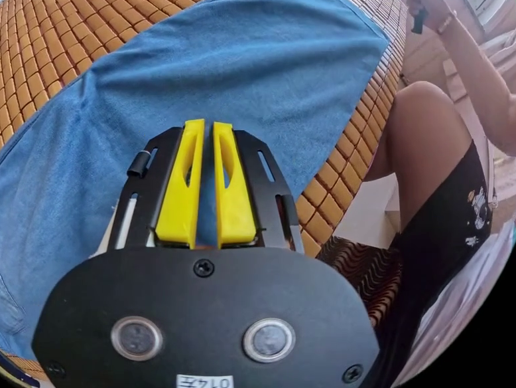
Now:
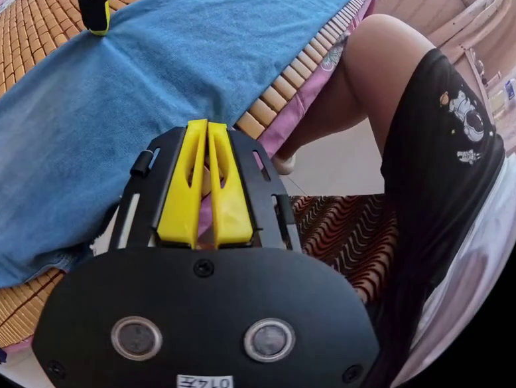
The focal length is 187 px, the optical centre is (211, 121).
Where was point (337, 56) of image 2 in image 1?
[382, 124]
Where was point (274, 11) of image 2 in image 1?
[340, 80]
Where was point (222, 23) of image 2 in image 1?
[291, 109]
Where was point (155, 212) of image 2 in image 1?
on the gripper
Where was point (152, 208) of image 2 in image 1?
on the gripper
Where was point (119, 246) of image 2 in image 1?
on the gripper
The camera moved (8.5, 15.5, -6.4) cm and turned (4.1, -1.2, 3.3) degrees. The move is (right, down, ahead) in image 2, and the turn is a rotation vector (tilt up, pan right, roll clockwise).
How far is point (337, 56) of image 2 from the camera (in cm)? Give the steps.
Same point in image 1: (382, 124)
Lens distortion: too large to triangulate
Depth by eye: about 35.6 cm
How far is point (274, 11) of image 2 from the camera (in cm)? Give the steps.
Same point in image 1: (340, 80)
Lens distortion: too large to triangulate
Depth by eye: about 31.9 cm
